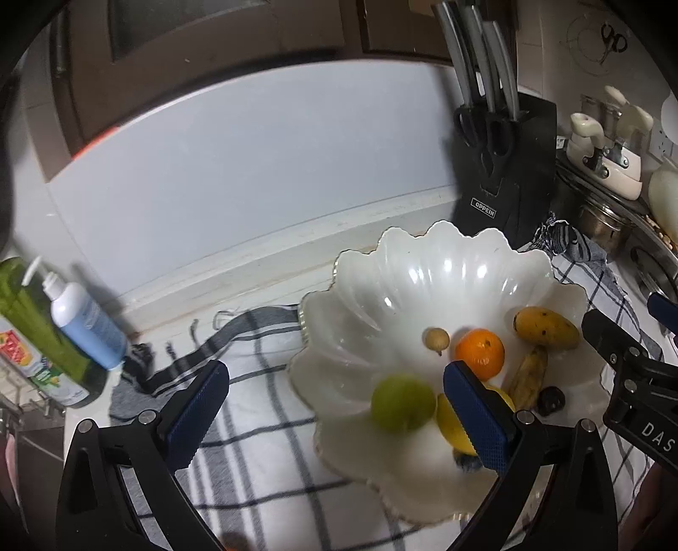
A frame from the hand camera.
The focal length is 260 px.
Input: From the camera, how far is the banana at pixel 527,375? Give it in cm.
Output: 17cm
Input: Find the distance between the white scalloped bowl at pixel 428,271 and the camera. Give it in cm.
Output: 27cm
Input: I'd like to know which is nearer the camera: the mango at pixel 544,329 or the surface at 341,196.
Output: The mango at pixel 544,329
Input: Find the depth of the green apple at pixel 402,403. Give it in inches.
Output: 6in
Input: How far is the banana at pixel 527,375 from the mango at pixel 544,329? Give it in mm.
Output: 44mm
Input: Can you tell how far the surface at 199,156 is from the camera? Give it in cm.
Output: 21cm
